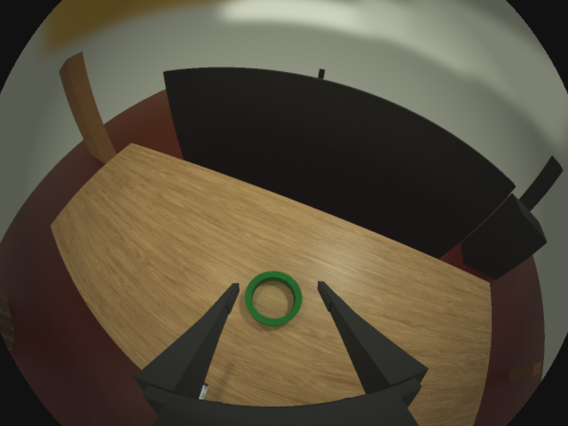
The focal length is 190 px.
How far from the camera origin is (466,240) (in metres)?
1.245

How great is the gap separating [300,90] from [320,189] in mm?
401

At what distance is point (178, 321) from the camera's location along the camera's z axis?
277 mm

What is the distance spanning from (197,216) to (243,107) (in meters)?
0.448

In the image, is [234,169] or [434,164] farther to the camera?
[234,169]

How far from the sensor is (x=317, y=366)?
10.00 inches

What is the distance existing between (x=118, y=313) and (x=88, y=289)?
0.128m

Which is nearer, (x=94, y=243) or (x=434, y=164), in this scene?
(x=94, y=243)

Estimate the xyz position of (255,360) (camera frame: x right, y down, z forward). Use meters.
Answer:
(-0.049, 0.250, 0.254)

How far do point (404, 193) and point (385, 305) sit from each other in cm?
44.8

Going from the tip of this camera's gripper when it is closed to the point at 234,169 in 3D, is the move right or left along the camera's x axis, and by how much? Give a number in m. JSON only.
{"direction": "left", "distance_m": 0.236}

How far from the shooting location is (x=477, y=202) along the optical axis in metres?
0.455

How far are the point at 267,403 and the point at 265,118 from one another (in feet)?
2.562

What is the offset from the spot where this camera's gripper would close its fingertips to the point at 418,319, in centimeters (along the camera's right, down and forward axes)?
(30.2, 17.1, 14.8)

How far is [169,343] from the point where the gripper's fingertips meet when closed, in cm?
28.3

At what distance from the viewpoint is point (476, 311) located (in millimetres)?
293

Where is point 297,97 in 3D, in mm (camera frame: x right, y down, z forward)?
(43, -363, 525)

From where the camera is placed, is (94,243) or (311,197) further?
(311,197)

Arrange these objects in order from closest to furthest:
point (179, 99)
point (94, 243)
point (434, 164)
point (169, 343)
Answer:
1. point (169, 343)
2. point (94, 243)
3. point (434, 164)
4. point (179, 99)

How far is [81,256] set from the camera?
30.0 cm

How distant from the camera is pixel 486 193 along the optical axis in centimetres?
40.8

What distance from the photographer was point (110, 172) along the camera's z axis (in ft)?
1.639

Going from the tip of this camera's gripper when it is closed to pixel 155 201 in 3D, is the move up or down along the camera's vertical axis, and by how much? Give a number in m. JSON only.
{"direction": "up", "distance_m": 0.094}

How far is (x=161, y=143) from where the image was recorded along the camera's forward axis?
1863 mm

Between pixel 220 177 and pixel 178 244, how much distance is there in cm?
22.2

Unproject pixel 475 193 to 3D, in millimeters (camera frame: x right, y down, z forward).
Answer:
(688, -69, 441)

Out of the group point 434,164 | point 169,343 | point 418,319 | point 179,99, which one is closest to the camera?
point 169,343
